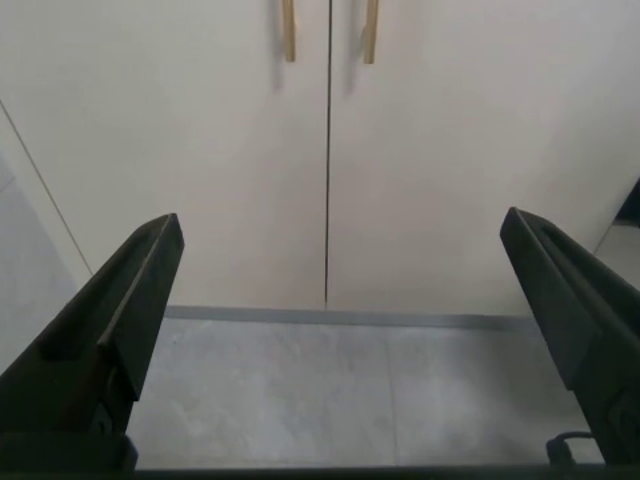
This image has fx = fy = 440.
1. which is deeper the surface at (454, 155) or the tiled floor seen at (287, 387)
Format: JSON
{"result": "tiled floor seen at (287, 387)"}
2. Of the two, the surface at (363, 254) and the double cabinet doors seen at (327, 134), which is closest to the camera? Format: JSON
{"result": "double cabinet doors seen at (327, 134)"}
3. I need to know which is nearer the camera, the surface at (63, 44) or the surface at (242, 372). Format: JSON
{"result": "surface at (63, 44)"}
